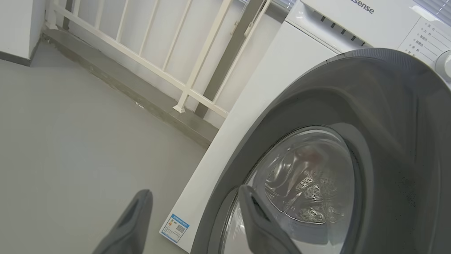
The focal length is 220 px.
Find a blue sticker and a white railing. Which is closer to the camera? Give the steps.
Blue sticker: pixel (176, 227), depth ≈ 66.8 cm
White railing: pixel (196, 69), depth ≈ 112.9 cm
Comparison: 66.8 < 112.9
Closer to the camera: blue sticker
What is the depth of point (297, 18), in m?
0.377
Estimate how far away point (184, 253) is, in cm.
69.0
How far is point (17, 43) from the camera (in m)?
0.970
